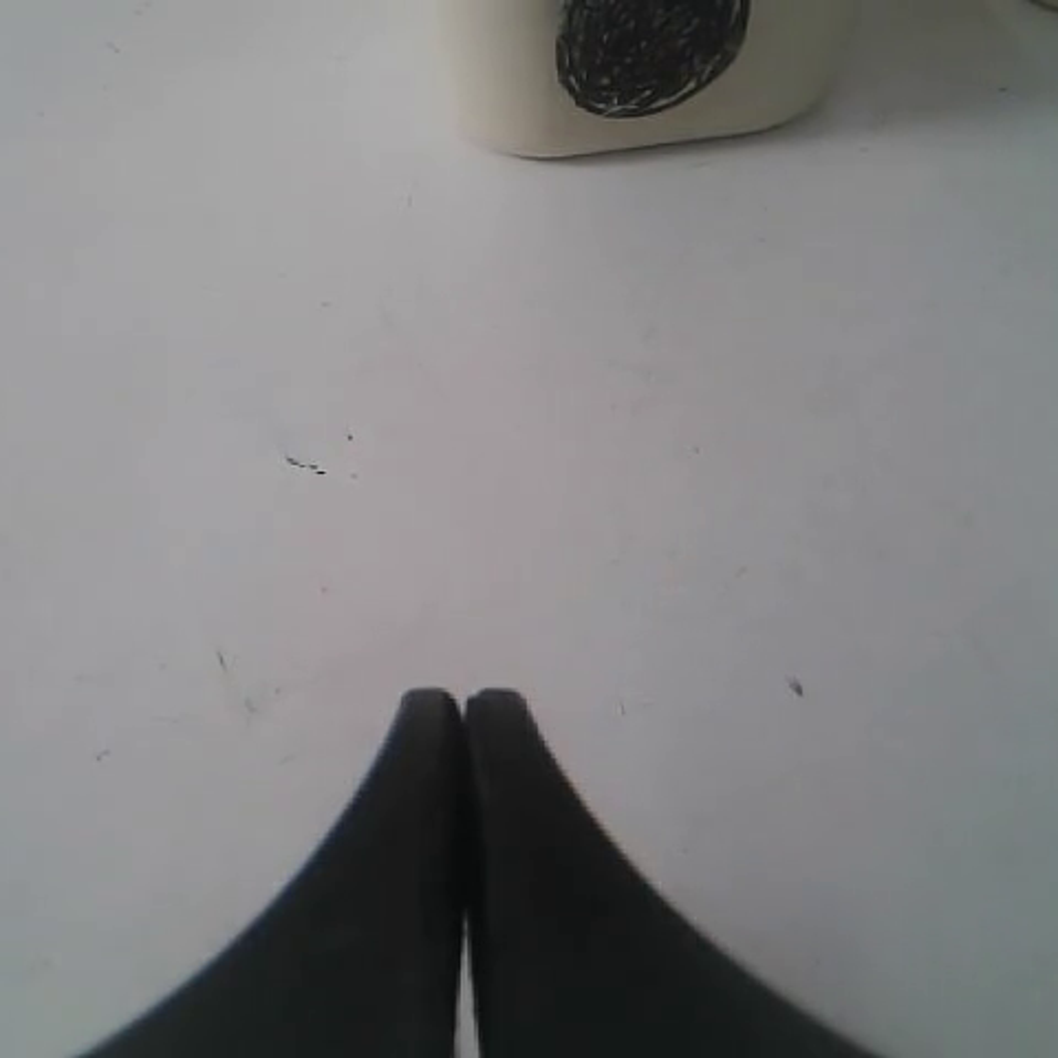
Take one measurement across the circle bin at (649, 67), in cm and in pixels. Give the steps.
Actual size ~ 12.3 cm
Opposite edges: (452, 78), (829, 78)
Size in the image = 829 - 452 = 377 px
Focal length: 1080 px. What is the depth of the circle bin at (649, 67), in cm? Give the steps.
Depth = focal length * actual size / size in the image = 1080 * 12.3 / 377 = 35.2 cm
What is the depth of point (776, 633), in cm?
27.3
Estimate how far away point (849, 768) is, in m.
0.250
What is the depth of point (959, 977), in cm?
22.1
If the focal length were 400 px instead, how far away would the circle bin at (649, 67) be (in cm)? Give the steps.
Depth = focal length * actual size / size in the image = 400 * 12.3 / 377 = 13.1 cm
